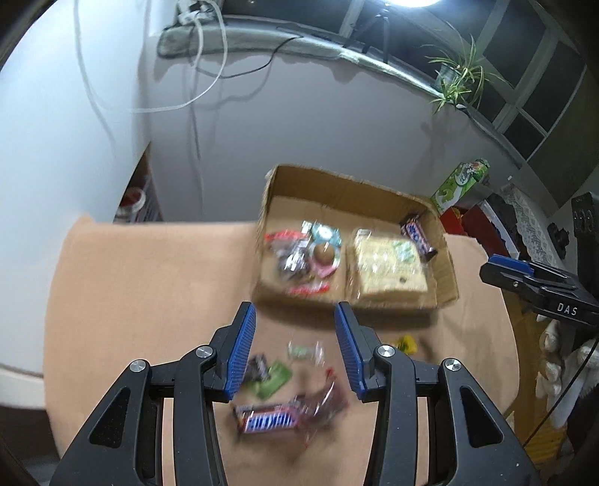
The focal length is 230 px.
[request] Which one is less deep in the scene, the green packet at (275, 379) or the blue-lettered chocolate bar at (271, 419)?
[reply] The blue-lettered chocolate bar, I think.
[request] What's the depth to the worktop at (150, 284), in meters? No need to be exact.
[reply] Estimated at 0.21 m.
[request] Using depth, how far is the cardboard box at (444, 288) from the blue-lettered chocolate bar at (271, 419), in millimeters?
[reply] Straight line: 265 mm.
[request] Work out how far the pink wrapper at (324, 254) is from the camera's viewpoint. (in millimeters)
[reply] Roughly 265 mm.
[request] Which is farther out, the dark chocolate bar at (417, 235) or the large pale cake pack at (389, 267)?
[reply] The more distant is the dark chocolate bar.
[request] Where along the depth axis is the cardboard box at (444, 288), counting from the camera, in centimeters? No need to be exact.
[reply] Its depth is about 26 cm.
